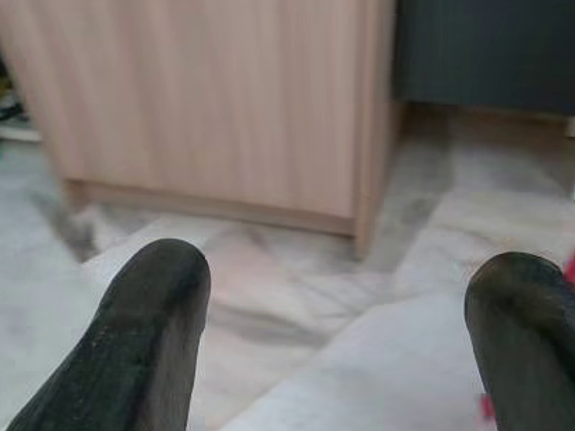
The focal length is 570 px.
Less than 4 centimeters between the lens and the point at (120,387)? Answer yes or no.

No

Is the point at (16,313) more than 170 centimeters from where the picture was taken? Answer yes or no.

No

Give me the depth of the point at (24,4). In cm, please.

82 centimeters

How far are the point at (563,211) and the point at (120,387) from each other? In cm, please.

107 centimeters

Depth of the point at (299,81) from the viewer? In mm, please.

765 millimeters

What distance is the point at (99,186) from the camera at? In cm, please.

103 centimeters

